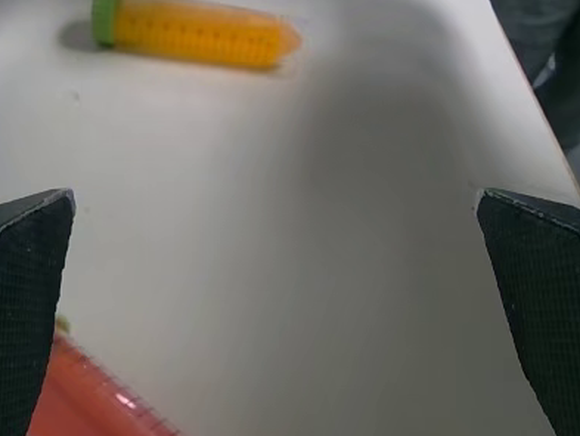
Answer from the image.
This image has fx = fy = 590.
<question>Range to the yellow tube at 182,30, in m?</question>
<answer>0.321 m.</answer>
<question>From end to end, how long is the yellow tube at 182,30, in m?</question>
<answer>0.110 m.</answer>
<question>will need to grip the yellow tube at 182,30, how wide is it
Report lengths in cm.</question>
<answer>3.2 cm.</answer>
